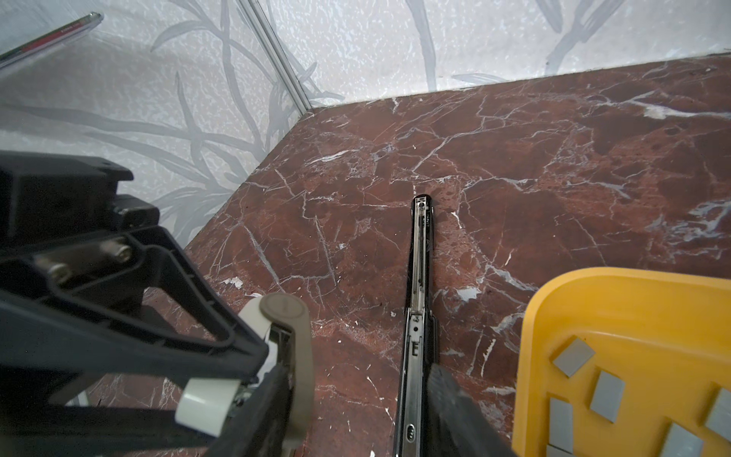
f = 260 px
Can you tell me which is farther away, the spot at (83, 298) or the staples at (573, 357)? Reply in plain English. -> The staples at (573, 357), by depth.
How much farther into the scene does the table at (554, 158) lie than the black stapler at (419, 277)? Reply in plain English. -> The table at (554, 158) is farther by 50 mm.
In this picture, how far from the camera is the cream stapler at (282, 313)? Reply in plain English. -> That's 129 mm.
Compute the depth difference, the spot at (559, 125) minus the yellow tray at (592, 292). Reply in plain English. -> The spot at (559, 125) is 160 mm farther back.
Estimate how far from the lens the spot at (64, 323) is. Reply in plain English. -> The camera is 68 mm from the spot at (64, 323).
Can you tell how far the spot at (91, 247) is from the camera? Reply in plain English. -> Roughly 91 mm.
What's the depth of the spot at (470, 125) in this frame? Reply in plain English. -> The spot at (470, 125) sits about 406 mm away.
